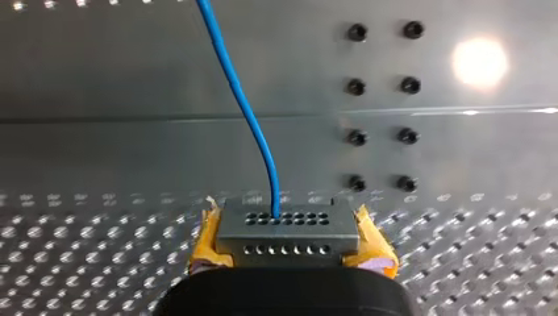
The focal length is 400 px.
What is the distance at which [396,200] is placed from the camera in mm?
251

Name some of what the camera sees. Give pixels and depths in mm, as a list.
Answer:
- grey connector (290,228): 117 mm
- perforated table (80,263): 287 mm

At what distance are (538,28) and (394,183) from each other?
0.115 m

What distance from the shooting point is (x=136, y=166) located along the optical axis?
0.855ft

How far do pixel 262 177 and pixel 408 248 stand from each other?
0.106 m

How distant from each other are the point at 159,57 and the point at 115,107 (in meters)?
0.044

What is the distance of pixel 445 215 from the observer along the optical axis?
0.251 m

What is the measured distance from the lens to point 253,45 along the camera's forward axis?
231mm

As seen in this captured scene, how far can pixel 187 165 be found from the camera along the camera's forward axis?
10.13 inches

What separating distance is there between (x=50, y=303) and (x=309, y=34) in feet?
0.891

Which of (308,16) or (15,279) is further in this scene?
(15,279)

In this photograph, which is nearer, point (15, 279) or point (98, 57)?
point (98, 57)

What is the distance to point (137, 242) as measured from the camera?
278mm

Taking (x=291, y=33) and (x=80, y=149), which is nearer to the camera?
(x=291, y=33)

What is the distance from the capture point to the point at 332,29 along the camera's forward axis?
22.4 centimetres

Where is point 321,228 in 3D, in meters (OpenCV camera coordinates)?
(0.012, 0.018, 0.117)

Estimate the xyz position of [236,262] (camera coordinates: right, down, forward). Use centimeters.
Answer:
(-1.3, 2.8, 11.7)

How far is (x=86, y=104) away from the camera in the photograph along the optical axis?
0.823ft
